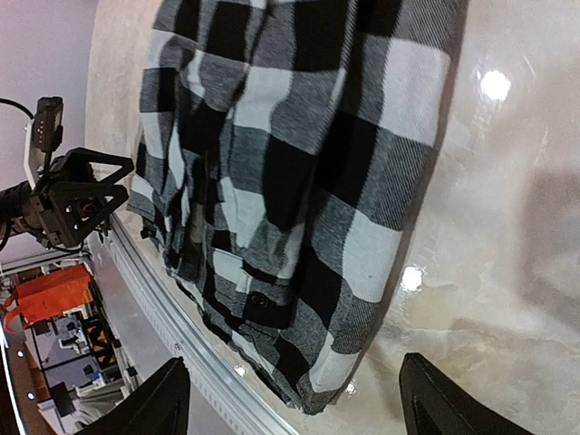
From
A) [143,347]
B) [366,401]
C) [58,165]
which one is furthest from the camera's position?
[143,347]

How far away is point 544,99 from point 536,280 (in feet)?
0.242

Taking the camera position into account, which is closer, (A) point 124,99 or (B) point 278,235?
(B) point 278,235

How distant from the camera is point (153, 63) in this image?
22.2 centimetres

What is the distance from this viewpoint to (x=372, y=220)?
0.433ft

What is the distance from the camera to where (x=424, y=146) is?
114 mm

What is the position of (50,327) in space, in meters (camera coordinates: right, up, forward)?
(-3.437, -1.584, 3.281)

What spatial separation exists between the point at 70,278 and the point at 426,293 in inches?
45.91

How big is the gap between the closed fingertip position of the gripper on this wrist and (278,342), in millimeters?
125

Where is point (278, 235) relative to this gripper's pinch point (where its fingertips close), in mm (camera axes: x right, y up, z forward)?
(-7, 43, 59)

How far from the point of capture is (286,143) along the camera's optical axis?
0.459 ft

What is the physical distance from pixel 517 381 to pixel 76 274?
1.216m

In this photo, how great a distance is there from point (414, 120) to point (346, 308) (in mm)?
96

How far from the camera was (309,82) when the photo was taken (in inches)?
5.54

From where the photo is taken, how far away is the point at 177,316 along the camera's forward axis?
0.363m

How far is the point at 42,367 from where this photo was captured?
2.781 metres

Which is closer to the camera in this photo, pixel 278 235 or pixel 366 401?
pixel 278 235

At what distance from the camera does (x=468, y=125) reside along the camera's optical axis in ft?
0.364

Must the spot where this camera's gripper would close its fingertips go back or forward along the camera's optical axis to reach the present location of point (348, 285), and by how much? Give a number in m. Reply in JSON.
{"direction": "forward", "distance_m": 0.056}

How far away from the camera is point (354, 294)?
0.468ft

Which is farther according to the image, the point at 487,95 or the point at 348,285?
the point at 348,285

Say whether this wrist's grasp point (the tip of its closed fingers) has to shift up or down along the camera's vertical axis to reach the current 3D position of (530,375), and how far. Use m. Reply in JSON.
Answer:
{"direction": "down", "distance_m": 0.023}

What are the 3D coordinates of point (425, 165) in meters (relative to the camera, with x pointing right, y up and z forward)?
(0.060, 0.023, 0.128)

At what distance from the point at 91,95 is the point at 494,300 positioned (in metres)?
0.725

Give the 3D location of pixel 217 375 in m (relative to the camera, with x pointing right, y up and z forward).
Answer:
(-0.086, -0.184, 0.319)

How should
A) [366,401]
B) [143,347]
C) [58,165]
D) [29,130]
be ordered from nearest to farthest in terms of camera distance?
[366,401] < [29,130] < [58,165] < [143,347]

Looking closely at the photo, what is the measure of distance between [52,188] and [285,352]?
26.0cm
